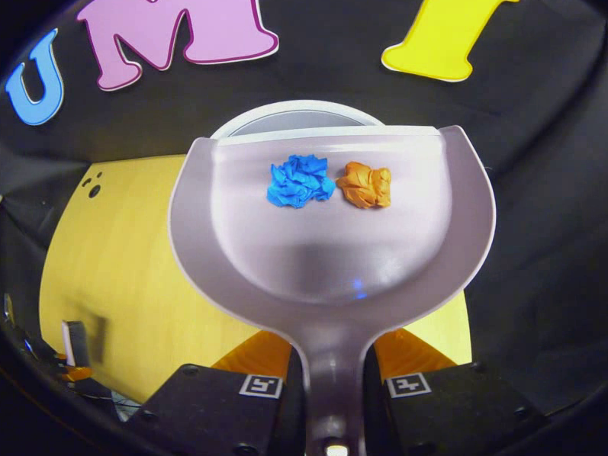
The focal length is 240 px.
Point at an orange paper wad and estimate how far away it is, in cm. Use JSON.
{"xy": [365, 185], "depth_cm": 15.6}
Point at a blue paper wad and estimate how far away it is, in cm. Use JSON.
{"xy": [300, 181], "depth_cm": 16.2}
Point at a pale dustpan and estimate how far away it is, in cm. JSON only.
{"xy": [330, 255], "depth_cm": 15.6}
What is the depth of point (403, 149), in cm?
17.3
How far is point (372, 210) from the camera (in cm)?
16.4
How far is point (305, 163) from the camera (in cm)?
16.5
